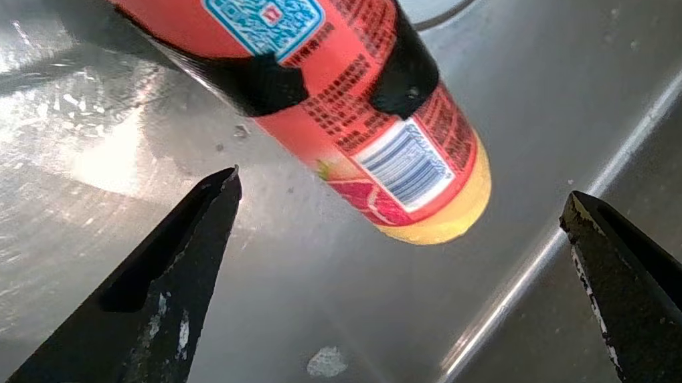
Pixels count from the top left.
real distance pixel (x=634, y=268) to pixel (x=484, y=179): 7.6 cm
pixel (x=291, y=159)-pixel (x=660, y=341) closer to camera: Pixel (x=660, y=341)
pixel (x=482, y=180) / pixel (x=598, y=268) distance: 6.4 cm
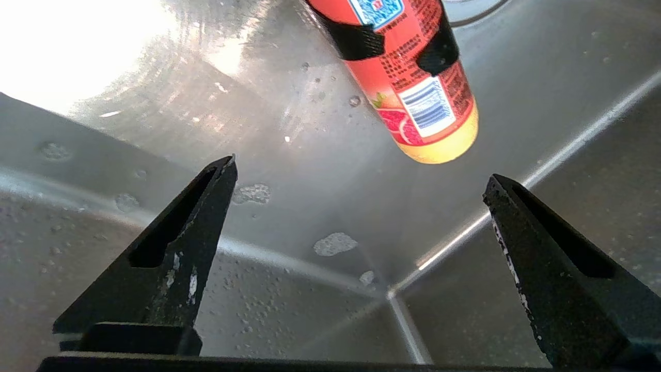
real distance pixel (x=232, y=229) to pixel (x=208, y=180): 16.5 cm
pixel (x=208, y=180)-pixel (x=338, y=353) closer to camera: Pixel (x=208, y=180)
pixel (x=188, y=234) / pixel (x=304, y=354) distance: 22.4 cm
